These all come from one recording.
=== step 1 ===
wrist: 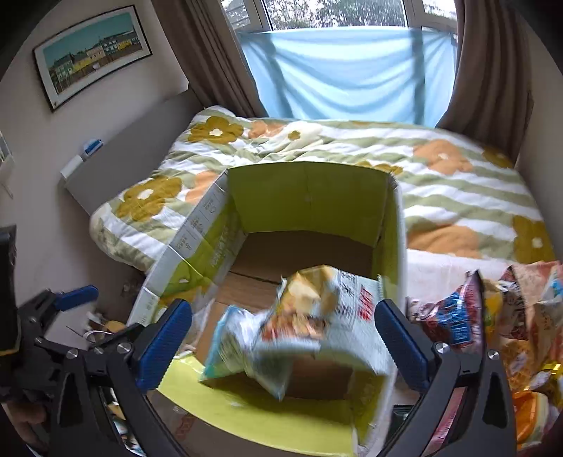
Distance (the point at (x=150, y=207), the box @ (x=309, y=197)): 65.1 cm.
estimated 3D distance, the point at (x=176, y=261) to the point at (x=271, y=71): 132.2 cm.
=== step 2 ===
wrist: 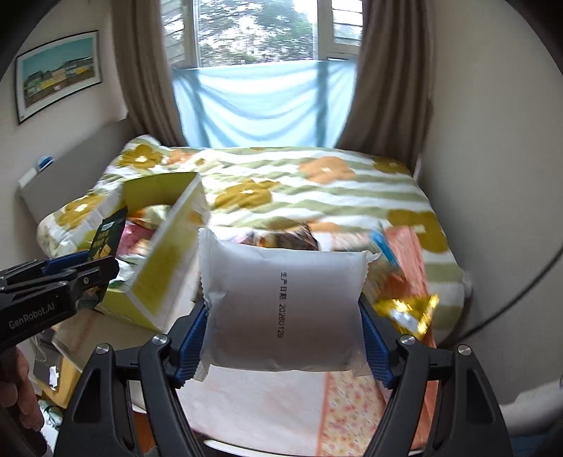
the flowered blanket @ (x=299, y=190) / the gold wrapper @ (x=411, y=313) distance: 69.3 cm.
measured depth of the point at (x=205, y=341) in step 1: 25.0 cm.
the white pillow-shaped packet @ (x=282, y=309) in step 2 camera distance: 9.2 cm.
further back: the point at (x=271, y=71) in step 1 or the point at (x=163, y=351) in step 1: The point at (x=271, y=71) in step 1.
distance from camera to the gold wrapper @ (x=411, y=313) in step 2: 21.3 cm.
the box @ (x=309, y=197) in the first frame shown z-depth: 29.1 cm.
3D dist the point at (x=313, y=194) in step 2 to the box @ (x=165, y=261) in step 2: 64.3 cm.
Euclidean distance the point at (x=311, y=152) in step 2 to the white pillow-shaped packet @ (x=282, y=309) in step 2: 111.2 cm.
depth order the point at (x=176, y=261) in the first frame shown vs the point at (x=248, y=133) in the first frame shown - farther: The point at (x=248, y=133) in the first frame shown.
